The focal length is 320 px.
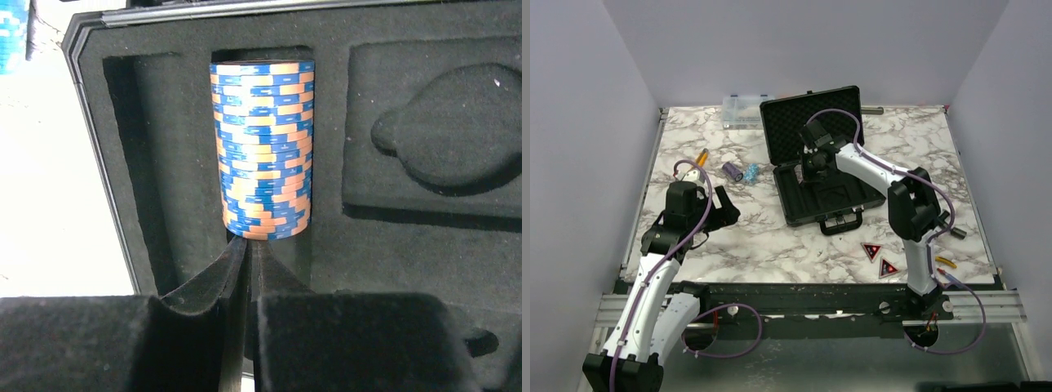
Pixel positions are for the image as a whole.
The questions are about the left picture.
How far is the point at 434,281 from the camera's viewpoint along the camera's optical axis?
138 millimetres

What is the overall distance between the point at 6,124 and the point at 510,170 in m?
0.31

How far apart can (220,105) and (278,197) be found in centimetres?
3.9

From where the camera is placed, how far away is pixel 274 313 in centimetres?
3.3

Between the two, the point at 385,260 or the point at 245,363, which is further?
the point at 385,260

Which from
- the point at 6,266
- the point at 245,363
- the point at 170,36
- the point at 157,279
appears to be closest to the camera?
the point at 245,363

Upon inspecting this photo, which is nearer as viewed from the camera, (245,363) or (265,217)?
(245,363)

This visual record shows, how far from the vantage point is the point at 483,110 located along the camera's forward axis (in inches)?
4.86

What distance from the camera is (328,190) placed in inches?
5.23

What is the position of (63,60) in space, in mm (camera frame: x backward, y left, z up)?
(-199, 126, 87)

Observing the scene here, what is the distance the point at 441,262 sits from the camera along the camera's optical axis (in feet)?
0.44

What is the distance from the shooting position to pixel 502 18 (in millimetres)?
95

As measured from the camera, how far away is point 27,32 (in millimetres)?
196

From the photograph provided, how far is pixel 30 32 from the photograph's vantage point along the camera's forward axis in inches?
7.72

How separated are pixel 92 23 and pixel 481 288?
0.20 m

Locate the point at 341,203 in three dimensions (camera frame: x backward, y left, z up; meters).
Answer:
(-0.134, -0.033, -0.002)

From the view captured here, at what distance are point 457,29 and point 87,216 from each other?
0.867ft
